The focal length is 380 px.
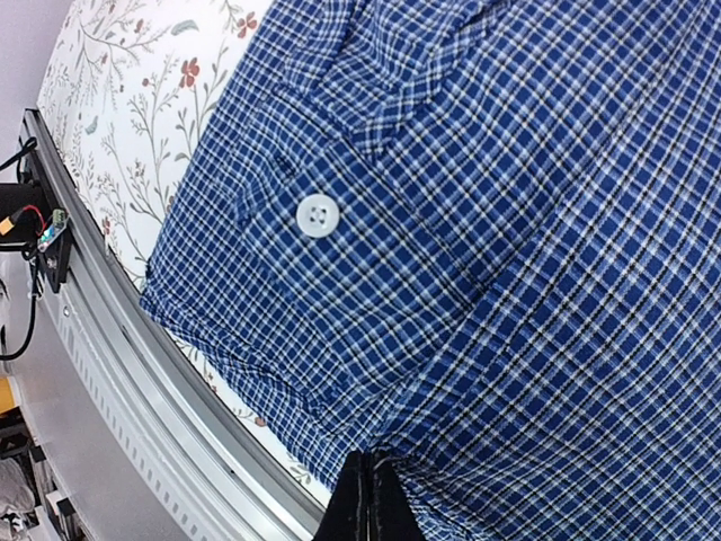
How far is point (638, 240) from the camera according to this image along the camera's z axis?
0.085m

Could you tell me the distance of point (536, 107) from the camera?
91 millimetres

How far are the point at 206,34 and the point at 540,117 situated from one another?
0.591 feet

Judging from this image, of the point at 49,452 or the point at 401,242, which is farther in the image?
the point at 49,452

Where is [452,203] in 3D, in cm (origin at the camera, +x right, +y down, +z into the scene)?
(2.5, -1.9, 10.6)

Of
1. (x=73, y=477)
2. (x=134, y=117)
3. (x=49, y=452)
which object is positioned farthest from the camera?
(x=49, y=452)

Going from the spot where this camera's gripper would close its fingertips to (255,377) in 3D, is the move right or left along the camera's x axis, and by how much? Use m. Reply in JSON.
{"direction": "left", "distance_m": 0.049}

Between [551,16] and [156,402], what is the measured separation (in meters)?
0.285

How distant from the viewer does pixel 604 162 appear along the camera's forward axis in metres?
0.088

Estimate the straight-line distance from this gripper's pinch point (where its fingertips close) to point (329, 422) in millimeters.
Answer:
48

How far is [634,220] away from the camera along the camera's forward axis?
8.5cm

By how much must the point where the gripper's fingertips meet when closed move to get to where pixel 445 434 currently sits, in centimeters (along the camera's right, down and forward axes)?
(2.5, 0.0, 1.8)

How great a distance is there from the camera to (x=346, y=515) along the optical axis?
0.063m

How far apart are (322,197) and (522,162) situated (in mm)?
57

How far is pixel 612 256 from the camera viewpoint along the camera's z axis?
0.088 meters

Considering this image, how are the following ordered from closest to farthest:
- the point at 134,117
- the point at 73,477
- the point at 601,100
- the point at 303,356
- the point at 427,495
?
the point at 601,100 < the point at 427,495 < the point at 303,356 < the point at 134,117 < the point at 73,477

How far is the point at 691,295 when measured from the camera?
78mm

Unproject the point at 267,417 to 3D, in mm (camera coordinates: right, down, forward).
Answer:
(-45, 70, 168)

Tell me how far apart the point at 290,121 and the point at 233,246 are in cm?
5.9

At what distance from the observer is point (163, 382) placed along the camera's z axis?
21.1 centimetres

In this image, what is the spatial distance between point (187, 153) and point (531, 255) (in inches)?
6.78

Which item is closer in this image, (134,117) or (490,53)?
(490,53)

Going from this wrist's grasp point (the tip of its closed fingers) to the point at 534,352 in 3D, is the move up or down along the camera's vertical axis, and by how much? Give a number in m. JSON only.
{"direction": "up", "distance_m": 0.029}

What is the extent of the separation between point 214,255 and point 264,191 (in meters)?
0.045

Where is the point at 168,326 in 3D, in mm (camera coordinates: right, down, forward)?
(-94, 28, 168)

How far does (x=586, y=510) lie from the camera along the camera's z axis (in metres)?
0.098
